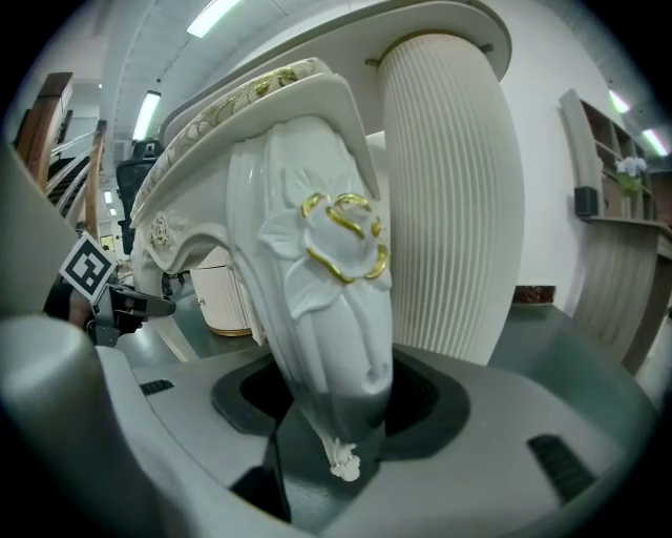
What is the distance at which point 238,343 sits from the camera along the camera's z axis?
0.456 m

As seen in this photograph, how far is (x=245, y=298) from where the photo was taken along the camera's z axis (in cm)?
45.7

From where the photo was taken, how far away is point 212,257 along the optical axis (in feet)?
1.384

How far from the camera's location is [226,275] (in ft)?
1.443

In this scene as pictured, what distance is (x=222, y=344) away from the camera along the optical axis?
44.7 centimetres

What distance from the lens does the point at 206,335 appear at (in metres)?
0.483

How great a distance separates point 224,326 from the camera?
19.04 inches

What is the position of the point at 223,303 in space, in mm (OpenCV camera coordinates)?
(-386, 125, 462)

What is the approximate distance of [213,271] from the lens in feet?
1.424

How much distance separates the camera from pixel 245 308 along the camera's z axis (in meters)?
0.467
